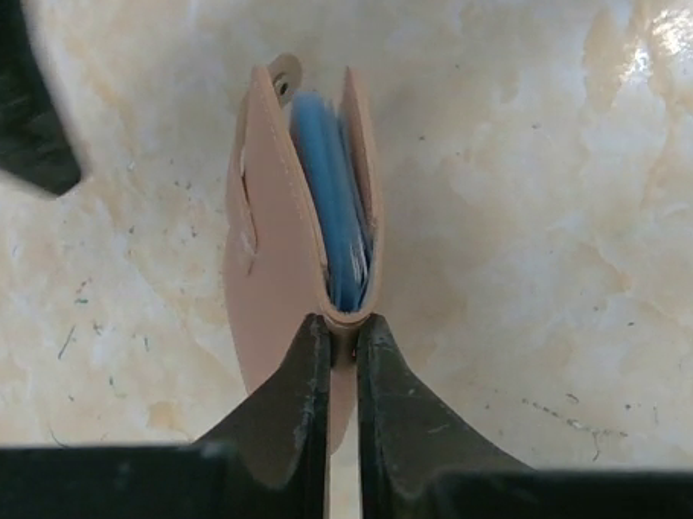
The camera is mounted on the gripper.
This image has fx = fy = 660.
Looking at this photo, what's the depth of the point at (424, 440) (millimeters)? 81 millimeters
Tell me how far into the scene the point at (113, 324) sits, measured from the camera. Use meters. 0.322 meters
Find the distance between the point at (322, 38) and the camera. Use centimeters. 24.9 centimeters
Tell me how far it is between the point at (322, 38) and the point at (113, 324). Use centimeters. 17.2 centimeters
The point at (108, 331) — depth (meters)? 0.324 meters
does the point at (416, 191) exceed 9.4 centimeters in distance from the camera yes
